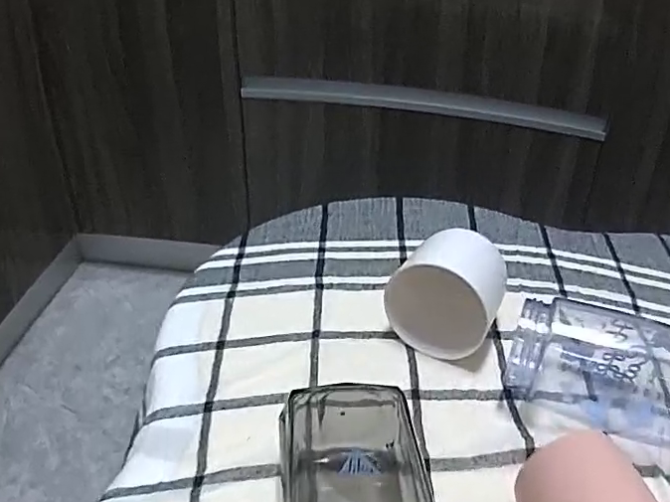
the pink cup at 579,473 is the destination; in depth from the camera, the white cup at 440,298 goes closer
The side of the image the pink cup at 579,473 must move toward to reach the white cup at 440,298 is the left.
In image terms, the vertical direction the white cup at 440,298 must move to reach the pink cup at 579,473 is down.
